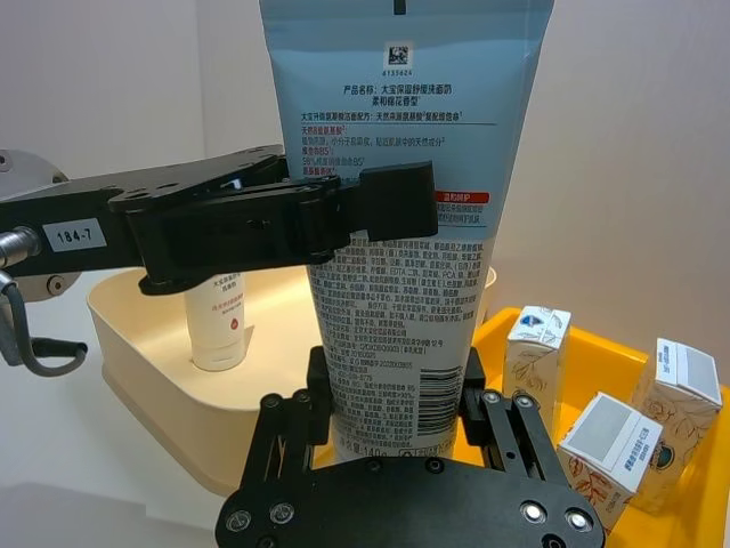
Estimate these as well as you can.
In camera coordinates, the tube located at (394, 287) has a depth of 14 centimeters.
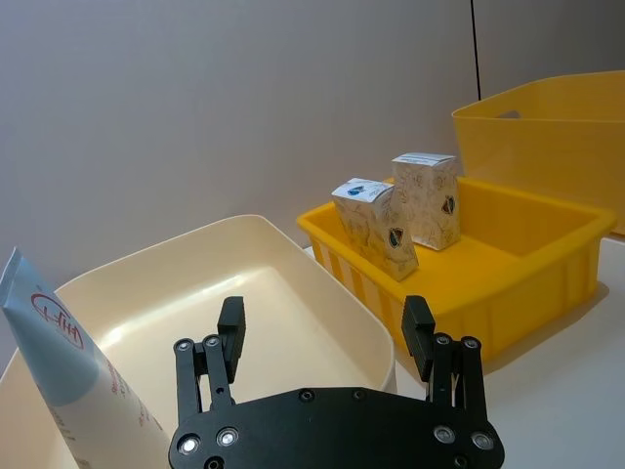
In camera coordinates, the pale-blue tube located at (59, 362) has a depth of 18 centimeters.
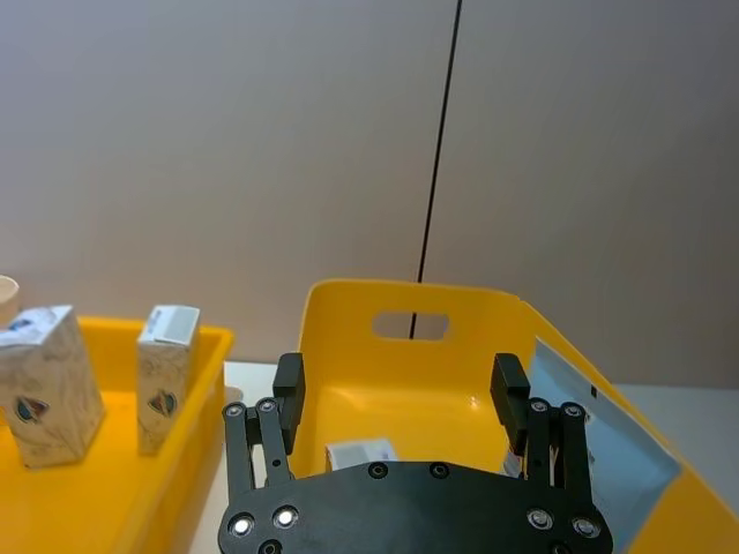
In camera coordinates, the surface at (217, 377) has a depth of 35 centimeters.
